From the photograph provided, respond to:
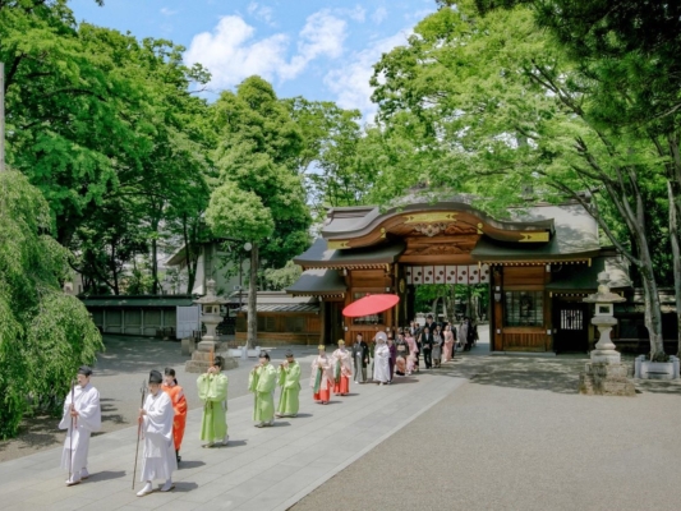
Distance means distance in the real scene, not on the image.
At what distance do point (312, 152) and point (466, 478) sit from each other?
100 feet

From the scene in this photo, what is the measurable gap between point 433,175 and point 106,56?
12.3 metres

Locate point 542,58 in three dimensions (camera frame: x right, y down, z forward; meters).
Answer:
(5.18, -5.07, 15.01)

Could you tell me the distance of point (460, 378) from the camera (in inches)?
676

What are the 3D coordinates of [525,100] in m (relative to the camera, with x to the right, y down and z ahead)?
(4.73, -3.96, 14.91)

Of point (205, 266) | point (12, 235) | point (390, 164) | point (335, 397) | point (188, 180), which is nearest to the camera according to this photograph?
point (12, 235)

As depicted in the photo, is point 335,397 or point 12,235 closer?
point 12,235

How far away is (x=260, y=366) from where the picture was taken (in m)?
10.3

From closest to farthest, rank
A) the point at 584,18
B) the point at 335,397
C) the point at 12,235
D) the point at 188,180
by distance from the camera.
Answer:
the point at 584,18 < the point at 12,235 < the point at 335,397 < the point at 188,180

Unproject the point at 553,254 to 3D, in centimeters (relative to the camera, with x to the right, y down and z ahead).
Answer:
(815, -2, 2232)

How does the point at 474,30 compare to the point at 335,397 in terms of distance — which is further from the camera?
the point at 474,30

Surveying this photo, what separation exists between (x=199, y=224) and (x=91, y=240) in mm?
6632

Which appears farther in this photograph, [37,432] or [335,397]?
[335,397]

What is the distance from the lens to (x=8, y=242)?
30.7 feet

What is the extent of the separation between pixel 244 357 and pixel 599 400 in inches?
525

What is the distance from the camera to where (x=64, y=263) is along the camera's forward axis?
11.6 metres

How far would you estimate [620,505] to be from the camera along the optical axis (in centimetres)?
659

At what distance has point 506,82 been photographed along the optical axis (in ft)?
50.7

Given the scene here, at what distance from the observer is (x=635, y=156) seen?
15.1 meters

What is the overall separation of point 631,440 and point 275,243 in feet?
90.5

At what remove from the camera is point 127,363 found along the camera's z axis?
20.2 meters

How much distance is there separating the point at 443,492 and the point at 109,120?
1625cm

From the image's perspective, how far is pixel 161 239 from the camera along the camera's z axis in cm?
4222
